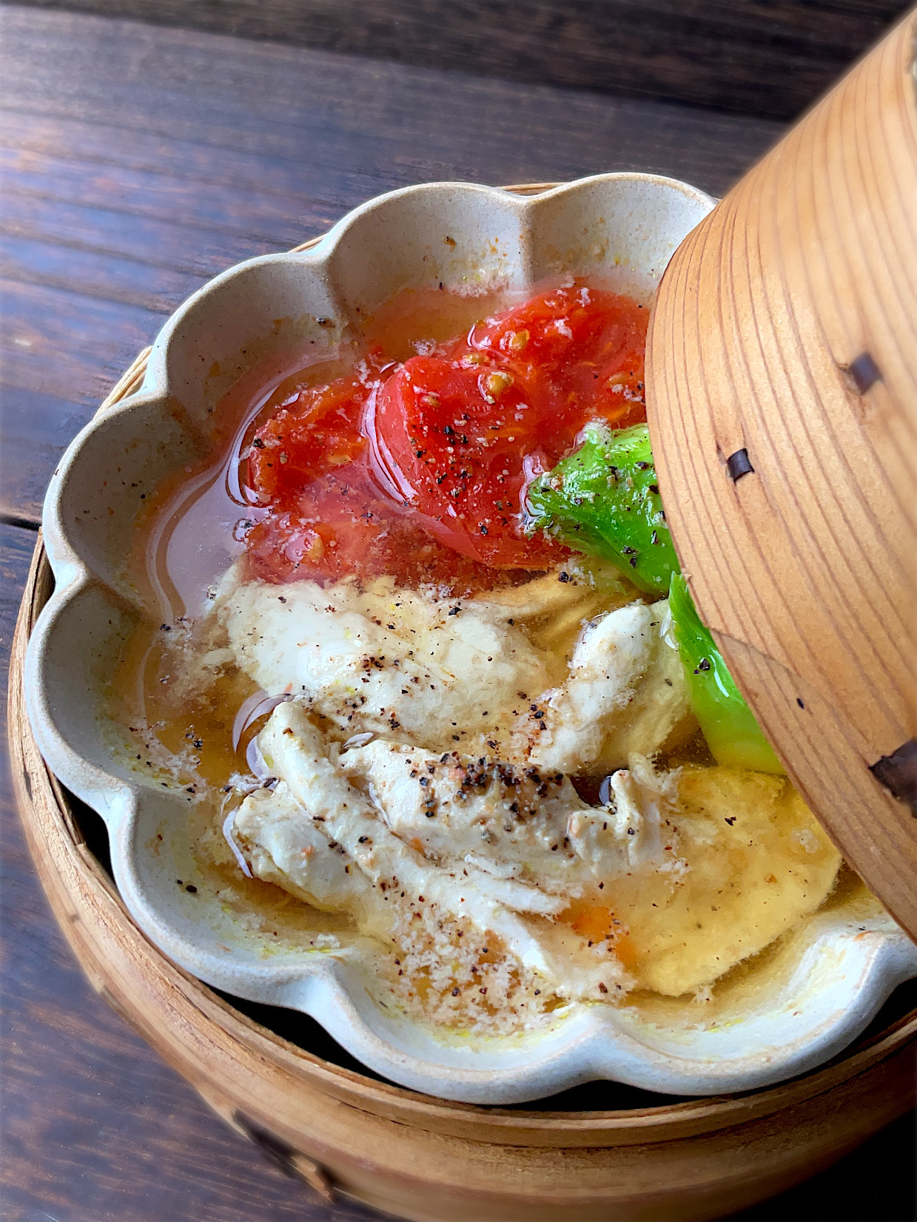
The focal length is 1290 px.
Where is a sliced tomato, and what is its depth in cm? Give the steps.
Position in the image: (442, 446)
Endpoints: (251, 556), (643, 333)
Size in pixels = sqrt((643 - 251)^2 + (556 - 333)^2) = 451 px
True size ≈ 7.5 cm
Depth = focal length * true size / size in pixels = 1290 * 7.5 / 451 = 21.5 cm
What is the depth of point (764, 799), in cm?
18.7
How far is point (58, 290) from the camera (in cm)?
25.5
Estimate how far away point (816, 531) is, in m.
0.140
